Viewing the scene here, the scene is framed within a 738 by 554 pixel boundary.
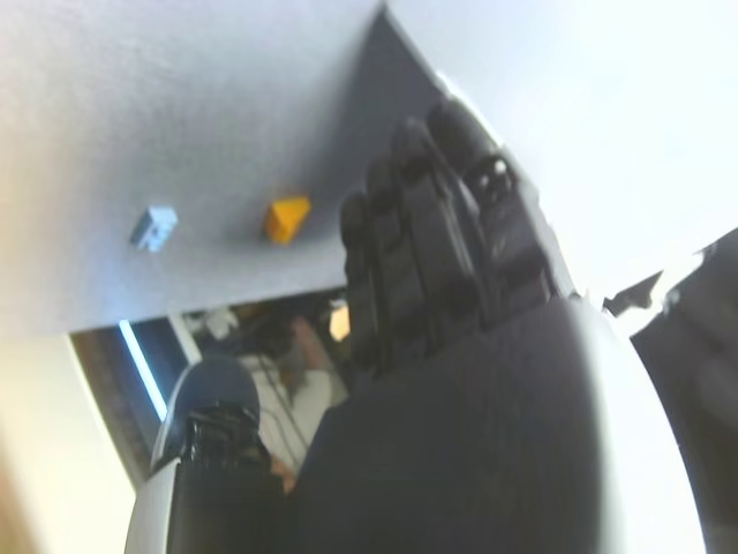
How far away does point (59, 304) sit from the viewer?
26.5 centimetres

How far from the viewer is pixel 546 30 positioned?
0.483ft

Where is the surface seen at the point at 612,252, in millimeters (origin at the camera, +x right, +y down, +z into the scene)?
(82, -16, 142)

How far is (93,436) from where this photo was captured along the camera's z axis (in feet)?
1.497

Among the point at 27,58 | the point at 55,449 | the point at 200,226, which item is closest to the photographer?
the point at 27,58

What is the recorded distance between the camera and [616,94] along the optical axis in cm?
13.7

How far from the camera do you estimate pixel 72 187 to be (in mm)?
185

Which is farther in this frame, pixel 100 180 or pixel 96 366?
pixel 96 366

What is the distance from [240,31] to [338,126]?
0.317 ft

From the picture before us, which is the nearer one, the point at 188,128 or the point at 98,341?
the point at 188,128

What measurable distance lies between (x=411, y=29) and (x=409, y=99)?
0.092m

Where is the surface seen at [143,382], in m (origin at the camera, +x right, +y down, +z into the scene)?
(-0.350, 0.122, 0.527)

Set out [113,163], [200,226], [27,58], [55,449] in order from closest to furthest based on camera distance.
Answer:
[27,58] < [113,163] < [200,226] < [55,449]

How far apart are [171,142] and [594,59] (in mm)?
197

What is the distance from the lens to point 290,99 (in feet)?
0.689

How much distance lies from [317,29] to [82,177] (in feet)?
0.443

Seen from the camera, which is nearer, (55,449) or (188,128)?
(188,128)

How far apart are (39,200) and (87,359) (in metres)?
0.405

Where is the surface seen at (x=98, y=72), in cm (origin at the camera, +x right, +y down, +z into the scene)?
(-11.5, -8.6, 14.4)

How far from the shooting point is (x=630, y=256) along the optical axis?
139 millimetres

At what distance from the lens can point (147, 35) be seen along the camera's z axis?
0.142 metres

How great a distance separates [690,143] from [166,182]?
249mm

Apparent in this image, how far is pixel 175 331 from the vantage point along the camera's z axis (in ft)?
2.048
